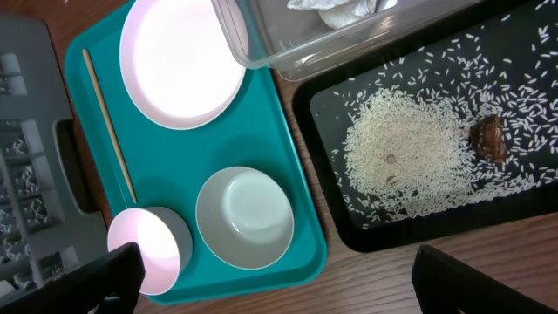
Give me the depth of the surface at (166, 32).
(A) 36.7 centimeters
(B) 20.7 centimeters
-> (A)
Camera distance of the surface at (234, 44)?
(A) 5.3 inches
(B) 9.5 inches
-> (B)
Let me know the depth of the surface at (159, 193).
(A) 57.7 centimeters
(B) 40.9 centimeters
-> (B)
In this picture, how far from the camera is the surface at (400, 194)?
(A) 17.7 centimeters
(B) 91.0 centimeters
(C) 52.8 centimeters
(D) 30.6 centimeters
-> (D)
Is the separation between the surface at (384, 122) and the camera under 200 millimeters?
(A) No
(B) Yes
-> (A)
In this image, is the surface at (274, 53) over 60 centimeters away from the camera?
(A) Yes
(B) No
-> (B)
